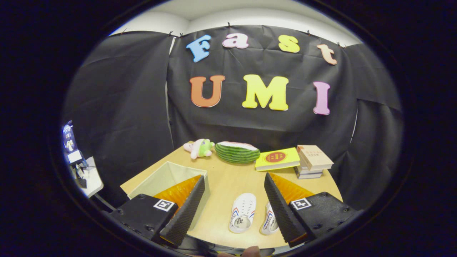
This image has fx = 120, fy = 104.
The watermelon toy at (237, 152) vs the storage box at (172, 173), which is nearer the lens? The storage box.
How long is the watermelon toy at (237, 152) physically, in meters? About 0.286 meters.
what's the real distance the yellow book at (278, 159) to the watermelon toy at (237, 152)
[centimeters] About 25.8 centimeters.
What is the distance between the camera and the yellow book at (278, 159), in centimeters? About 63.4 centimeters.
